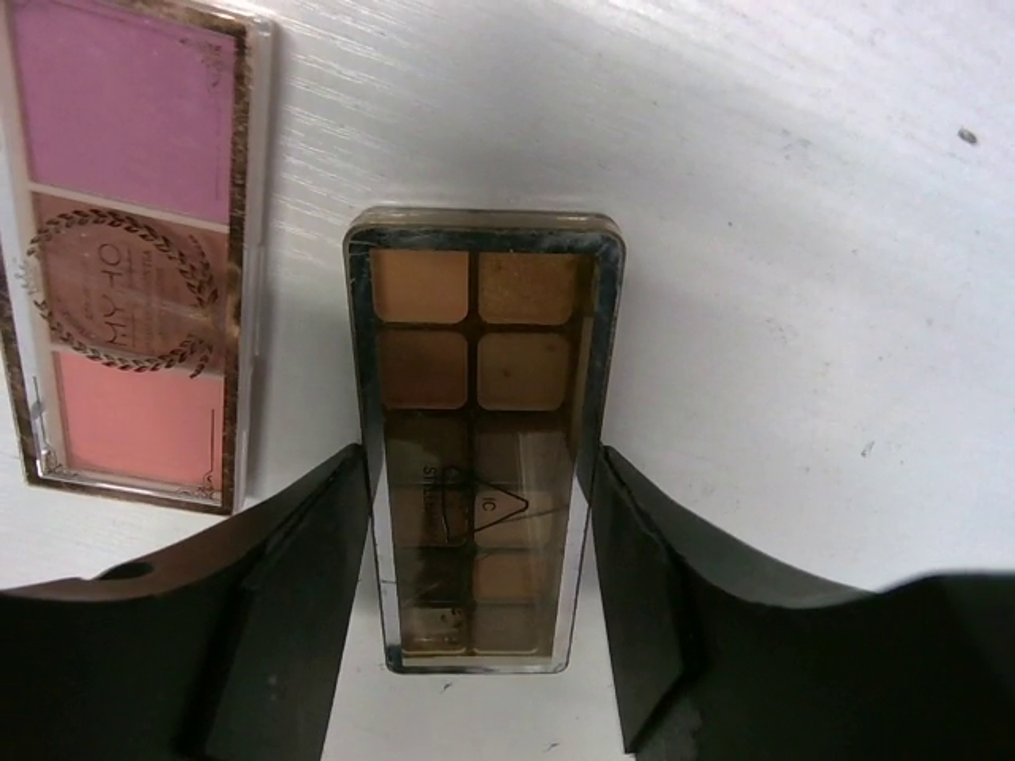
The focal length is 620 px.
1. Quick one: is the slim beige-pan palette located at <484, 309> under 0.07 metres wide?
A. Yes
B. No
A
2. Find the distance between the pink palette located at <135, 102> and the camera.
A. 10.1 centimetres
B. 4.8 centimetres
A
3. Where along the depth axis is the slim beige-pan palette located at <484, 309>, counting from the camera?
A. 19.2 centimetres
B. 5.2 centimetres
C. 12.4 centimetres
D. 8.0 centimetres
C
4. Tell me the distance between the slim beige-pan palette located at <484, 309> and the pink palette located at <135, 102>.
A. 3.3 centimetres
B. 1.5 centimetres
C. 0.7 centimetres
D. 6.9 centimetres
D
